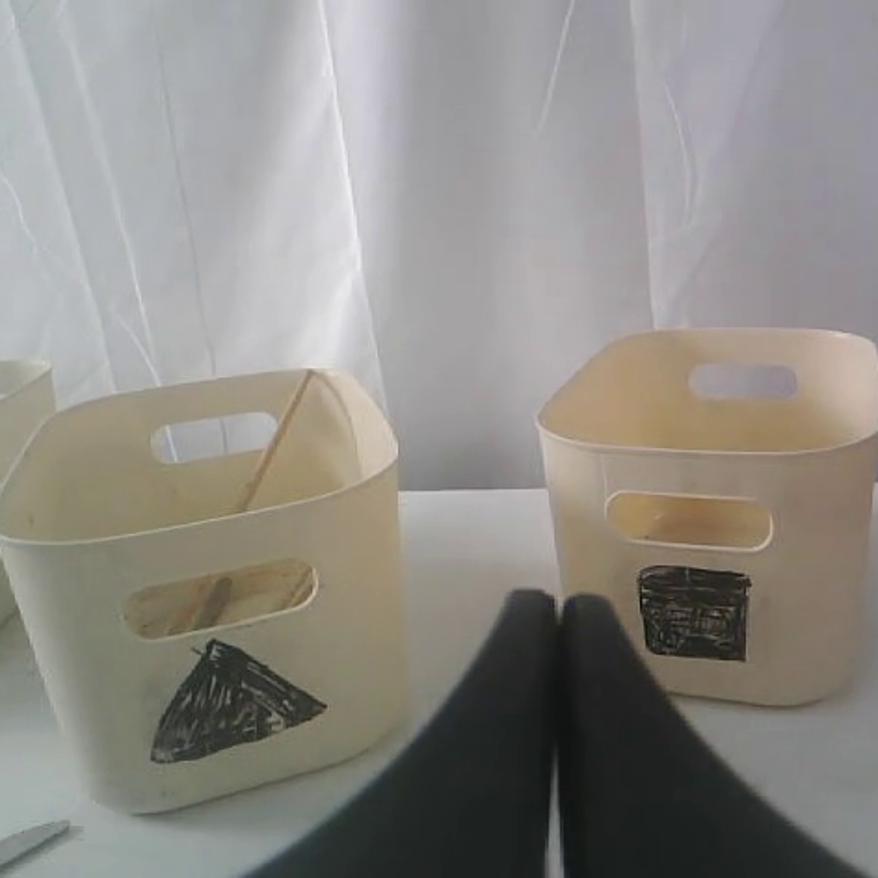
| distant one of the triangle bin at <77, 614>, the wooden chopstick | The wooden chopstick |
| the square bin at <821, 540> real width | 6 inches |
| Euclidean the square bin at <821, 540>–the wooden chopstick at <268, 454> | 14 inches |
